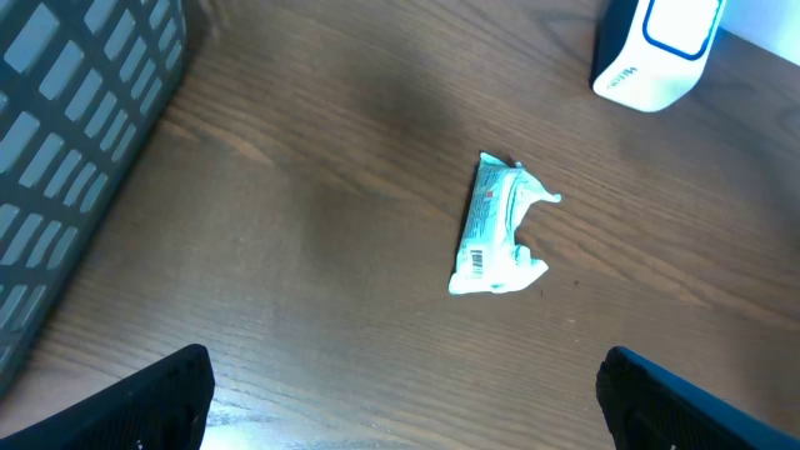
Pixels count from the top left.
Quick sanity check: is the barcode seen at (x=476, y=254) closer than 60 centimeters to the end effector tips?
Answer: yes
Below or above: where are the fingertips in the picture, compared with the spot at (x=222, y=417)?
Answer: above
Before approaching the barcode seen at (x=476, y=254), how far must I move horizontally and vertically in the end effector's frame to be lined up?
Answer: right 6.1 centimeters, then down 9.7 centimeters
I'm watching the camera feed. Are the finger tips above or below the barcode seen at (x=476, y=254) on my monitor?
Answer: below
